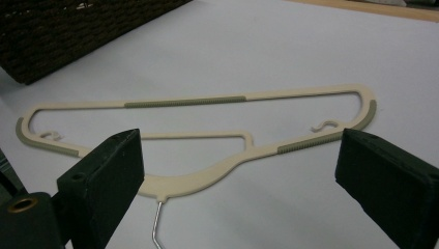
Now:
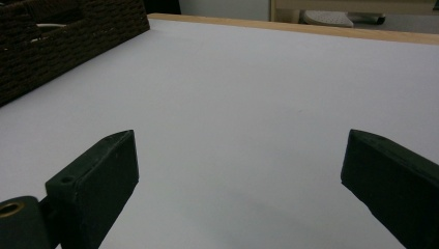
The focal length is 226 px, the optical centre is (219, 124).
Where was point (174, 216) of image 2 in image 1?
[246, 220]
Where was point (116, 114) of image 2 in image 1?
[167, 94]
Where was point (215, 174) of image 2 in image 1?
[289, 177]
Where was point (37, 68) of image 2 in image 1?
[82, 37]
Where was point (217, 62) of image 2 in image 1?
[275, 43]
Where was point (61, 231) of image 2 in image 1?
on the gripper
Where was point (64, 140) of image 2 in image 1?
[114, 118]
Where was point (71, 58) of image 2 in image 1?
[115, 27]
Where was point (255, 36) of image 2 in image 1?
[316, 15]
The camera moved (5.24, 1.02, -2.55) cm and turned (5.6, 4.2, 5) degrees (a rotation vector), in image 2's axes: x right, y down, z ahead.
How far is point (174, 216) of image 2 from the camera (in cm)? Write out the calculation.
Match in image 1: (246, 220)
Lens distortion: small
Corrected for the turn = (246, 220) rotated by (-5.6, -4.2, -5) degrees = (240, 244)
Disparity in x = 240 - 174 = 66 px
Pixels from centre = 240 - 219 = 21 px
Depth = (focal length × move right - pixels from centre × move ahead) / disparity = (226 × 5.24 - 21 × (-2.55)) / 66 = (1184.24 - (-53.55)) / 66 = 1237.79 / 66 = 18.8 cm
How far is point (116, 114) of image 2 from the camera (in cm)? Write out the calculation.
Match in image 1: (167, 94)
Lens distortion: small
Corrected for the turn = (167, 94) rotated by (-5.6, -4.2, -5) degrees = (148, 121)
Disparity in x = 148 - 116 = 32 px
Pixels from centre = 148 - 219 = -71 px
Depth = (focal length × move right - pixels from centre × move ahead) / disparity = (226 × 5.24 - (-71) × (-2.55)) / 32 = (1184.24 - 181.05) / 32 = 1003.19 / 32 = 31.3 cm
